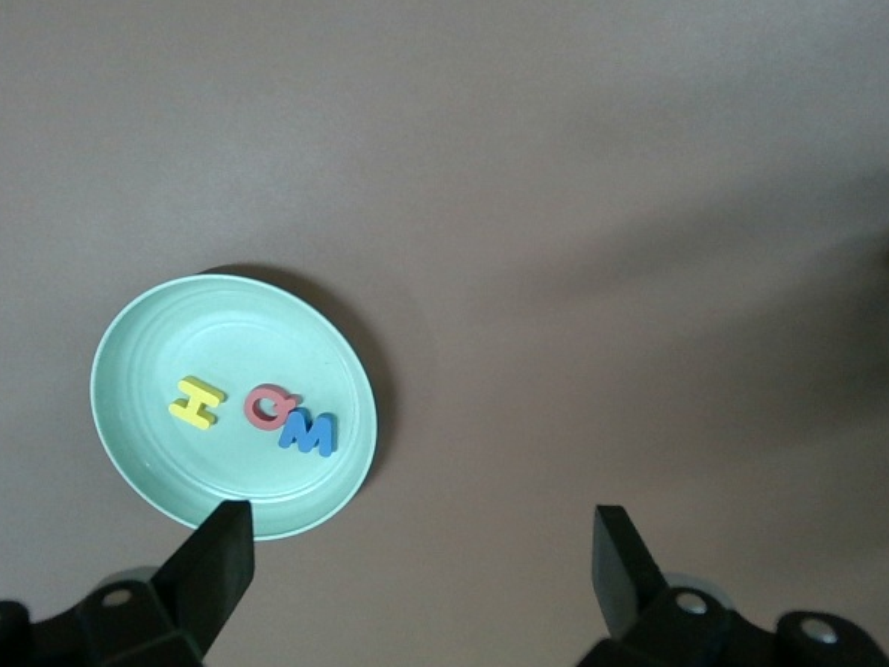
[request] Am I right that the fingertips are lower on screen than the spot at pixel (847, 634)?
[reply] No.
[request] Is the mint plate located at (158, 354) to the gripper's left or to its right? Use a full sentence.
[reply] In the photo, the mint plate located at (158, 354) is found to the left of the gripper.
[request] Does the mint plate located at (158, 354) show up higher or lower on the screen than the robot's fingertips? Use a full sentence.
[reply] In the image, the mint plate located at (158, 354) appears higher than the robot's fingertips.
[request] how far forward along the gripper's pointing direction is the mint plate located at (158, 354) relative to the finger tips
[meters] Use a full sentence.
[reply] In the gripper's forward direction, the gap from the tips to the mint plate located at (158, 354) measures 0.242 m.
